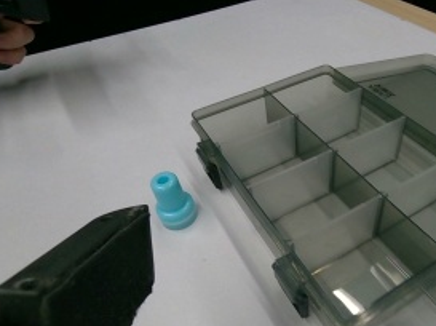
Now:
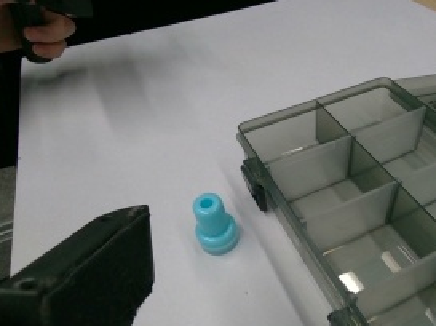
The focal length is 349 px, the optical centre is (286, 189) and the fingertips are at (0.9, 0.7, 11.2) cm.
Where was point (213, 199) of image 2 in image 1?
[169, 176]
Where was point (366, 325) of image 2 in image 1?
[303, 266]
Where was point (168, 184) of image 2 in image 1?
[131, 173]
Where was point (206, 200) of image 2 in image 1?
[162, 177]
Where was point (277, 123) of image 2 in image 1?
[228, 110]
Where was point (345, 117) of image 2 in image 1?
[292, 102]
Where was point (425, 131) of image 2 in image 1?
[364, 111]
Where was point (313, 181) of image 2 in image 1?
[265, 159]
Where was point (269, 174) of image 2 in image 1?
[220, 153]
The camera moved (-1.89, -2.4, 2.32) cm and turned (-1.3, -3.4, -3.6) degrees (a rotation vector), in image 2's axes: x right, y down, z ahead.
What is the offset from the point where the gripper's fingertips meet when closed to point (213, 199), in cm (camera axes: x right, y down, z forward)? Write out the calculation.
Same point in image 1: (169, 176)
Lens distortion: small
Corrected for the turn = (169, 176) rotated by (1.3, 3.4, 3.6) degrees = (193, 162)
Parallax in y = 162 − 199 = -37 px
Pixels from centre = 162 − 189 = -27 px
Depth = (focal length × move down − pixels from centre × move ahead) ÷ parallax = (349 × (-2.4) − (-27) × 2.32) ÷ (-37) = (-837.6 − (-62.64)) ÷ (-37) = -774.96 ÷ (-37) = 20.9 cm
Right of the camera = (x − centre x) × depth ÷ focal length = (213 − 286) × 20.9 ÷ 349 = -4.4 cm
Down from the camera = (y − centre y) × depth ÷ focal length = (199 − 189) × 20.9 ÷ 349 = 0.6 cm
Offset = (right, down, depth) − fingertips = (-4.4, 0.6, 20.9) − (0.9, 0.7, 11.2) = (-5.3, -0.1, 9.7) cm
Between the fingers? no
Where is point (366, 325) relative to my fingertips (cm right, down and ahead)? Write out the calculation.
Same point in image 1: (303, 266)
Lens distortion: small
Corrected for the turn = (303, 266) rotated by (1.3, 3.4, 3.6) degrees = (319, 260)
Parallax in y = 260 − 325 = -65 px
Pixels from centre = 260 − 189 = 71 px
Depth = (focal length × move down − pixels from centre × move ahead) ÷ parallax = (349 × (-2.4) − 71 × 2.32) ÷ (-65) = (-837.6 − 164.72) ÷ (-65) = -1002.32 ÷ (-65) = 15.4 cm
Right of the camera = (x − centre x) × depth ÷ focal length = (366 − 286) × 15.4 ÷ 349 = 3.5 cm
Down from the camera = (y − centre y) × depth ÷ focal length = (325 − 189) × 15.4 ÷ 349 = 6.0 cm
Offset = (right, down, depth) − fingertips = (3.5, 6.0, 15.4) − (0.9, 0.7, 11.2) = (2.6, 5.3, 4.2) cm
Between the fingers? no
